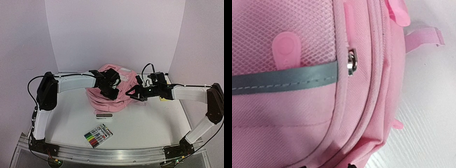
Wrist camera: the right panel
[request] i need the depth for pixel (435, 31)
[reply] 0.22 m
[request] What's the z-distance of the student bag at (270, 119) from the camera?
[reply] 0.08 m
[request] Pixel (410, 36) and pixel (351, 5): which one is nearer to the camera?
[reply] pixel (351, 5)
